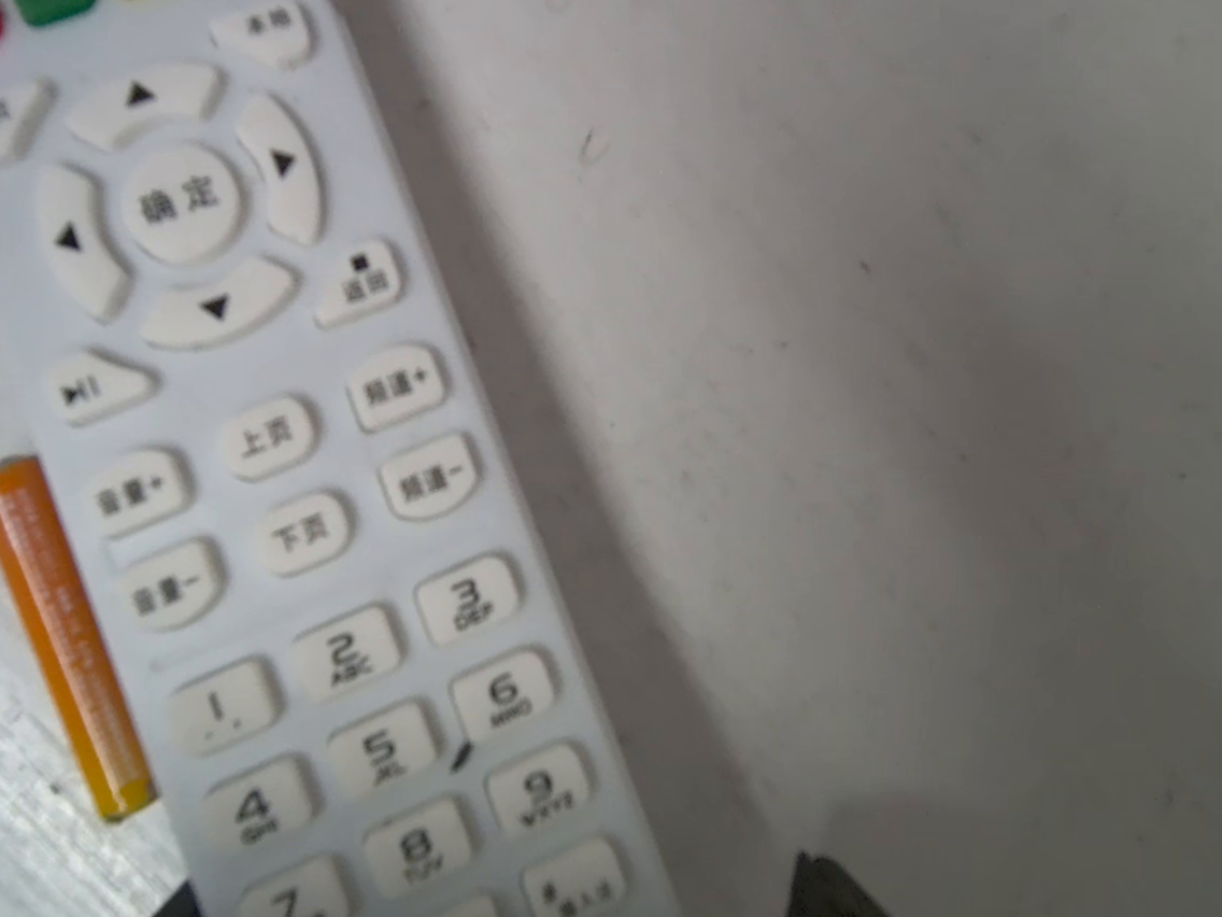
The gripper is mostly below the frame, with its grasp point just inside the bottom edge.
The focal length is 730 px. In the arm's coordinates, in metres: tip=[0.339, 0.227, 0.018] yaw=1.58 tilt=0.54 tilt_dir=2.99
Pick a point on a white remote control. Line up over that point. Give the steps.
White remote control: pixel (422, 858)
Spot straight below the gripper: (515, 895)
Offset right in the image ≈ -0.011 m
Offset up in the image ≈ 0.011 m
Image right, in the arm's axes = (cos(yaw), sin(yaw)) = (cos(1.58), sin(1.58)) = (-0.009, 1.000)
Image up, in the arm's axes = (-sin(yaw), cos(yaw)) = (-1.000, -0.009)
Move = offset right * image right + offset up * image up = -0.011 * (-0.009, 1.000) + 0.011 * (-1.000, -0.009) = (-0.011, -0.011) m
New position = tip + move = (0.339, 0.227) + (-0.011, -0.011) = (0.328, 0.216) m
Distance to move = sqrt((-0.011)^2 + (-0.011)^2) = 0.016 m
Lined up already (within 0.02 m)? 0.016 < 0.02, so yes
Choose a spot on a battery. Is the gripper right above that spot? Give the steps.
Battery: pixel (13, 499)
Spot straight below the gripper: (515, 895)
Offset right in the image ≈ -0.061 m
Offset up in the image ≈ 0.048 m
Image right, in the arm's axes = (cos(yaw), sin(yaw)) = (cos(1.58), sin(1.58)) = (-0.009, 1.000)
Image up, in the arm's axes = (-sin(yaw), cos(yaw)) = (-1.000, -0.009)
Move = offset right * image right + offset up * image up = -0.061 * (-0.009, 1.000) + 0.048 * (-1.000, -0.009) = (-0.047, -0.061) m
New position = tip + move = (0.339, 0.227) + (-0.047, -0.061) = (0.292, 0.166) m
Distance to move = sqrt((-0.047)^2 + (-0.061)^2) = 0.077 m
Lined up (within 0.02 m)? 0.077 >= 0.02, so no
